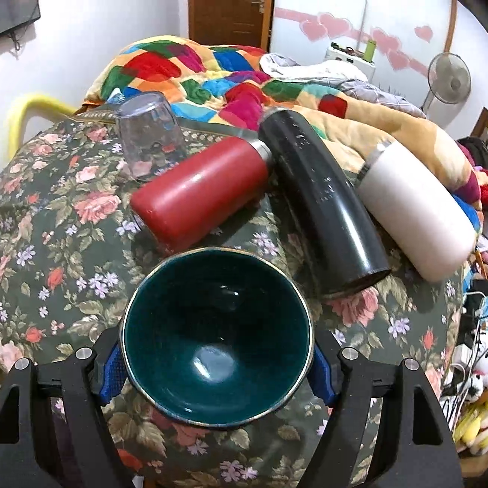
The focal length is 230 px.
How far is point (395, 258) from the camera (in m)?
0.19
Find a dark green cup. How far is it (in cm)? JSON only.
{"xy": [217, 338], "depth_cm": 12.1}
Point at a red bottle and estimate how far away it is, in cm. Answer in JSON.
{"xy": [201, 193], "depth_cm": 16.2}
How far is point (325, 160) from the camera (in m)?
0.17
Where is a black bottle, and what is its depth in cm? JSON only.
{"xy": [324, 210], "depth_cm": 15.0}
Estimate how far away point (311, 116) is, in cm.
47.7
